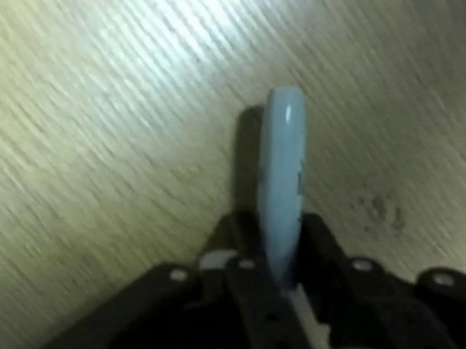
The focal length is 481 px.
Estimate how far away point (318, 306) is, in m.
0.14
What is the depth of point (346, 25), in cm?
17.6
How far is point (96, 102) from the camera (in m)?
0.16
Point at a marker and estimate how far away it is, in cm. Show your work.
Position in the image: (283, 154)
Edges: (257, 186), (302, 188)
Size in the image = √((302 - 257)² + (188 - 186)²) = 45 px
True size ≈ 1.4 cm
Distance from the camera = focal length · true size / size in the image = 481 · 1.4 / 45 = 15.0 cm
